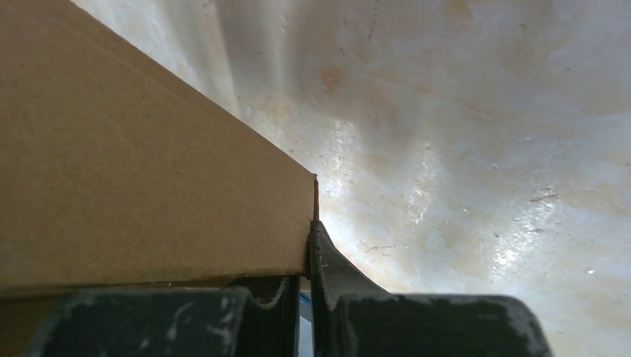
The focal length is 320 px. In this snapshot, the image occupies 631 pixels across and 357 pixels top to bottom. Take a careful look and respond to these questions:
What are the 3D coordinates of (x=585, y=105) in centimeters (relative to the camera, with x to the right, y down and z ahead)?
(8.2, -2.3, 9.6)

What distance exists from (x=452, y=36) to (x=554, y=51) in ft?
0.096

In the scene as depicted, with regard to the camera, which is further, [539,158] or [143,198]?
[539,158]

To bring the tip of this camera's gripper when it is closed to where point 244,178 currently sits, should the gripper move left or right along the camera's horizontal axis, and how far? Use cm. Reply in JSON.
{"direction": "left", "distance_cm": 1.8}

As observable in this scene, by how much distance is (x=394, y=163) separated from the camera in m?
0.156

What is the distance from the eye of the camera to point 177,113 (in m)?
0.077

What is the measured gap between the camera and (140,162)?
0.065m

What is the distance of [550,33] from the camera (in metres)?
0.090

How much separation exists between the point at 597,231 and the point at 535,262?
3.3 cm

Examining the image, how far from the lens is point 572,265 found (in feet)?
0.445

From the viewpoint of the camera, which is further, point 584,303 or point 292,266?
point 584,303

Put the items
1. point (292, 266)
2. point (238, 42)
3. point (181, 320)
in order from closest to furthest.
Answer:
point (181, 320) → point (292, 266) → point (238, 42)

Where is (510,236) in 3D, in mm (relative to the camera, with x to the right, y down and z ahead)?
(88, 26, 145)

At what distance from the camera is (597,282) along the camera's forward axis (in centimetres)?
13.5

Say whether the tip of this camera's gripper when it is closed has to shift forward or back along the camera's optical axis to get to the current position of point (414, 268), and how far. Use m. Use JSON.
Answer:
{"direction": "forward", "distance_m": 0.056}

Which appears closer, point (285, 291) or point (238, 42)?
point (285, 291)

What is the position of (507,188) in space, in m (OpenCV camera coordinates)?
(0.078, 0.003, 0.129)

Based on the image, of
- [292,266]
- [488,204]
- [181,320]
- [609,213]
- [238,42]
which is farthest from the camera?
[238,42]

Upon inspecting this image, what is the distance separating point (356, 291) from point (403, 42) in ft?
0.292

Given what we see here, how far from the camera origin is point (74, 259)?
0.049m

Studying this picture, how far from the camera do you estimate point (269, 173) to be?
0.375 feet

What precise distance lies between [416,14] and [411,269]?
15.5 cm

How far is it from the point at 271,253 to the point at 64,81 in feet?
0.225

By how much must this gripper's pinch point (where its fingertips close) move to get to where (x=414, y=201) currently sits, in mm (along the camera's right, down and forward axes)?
(55, -10, 16)

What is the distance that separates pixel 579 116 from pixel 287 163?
0.326ft

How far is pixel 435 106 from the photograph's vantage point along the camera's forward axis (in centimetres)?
12.4

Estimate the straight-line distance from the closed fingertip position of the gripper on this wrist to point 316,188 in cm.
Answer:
2.2
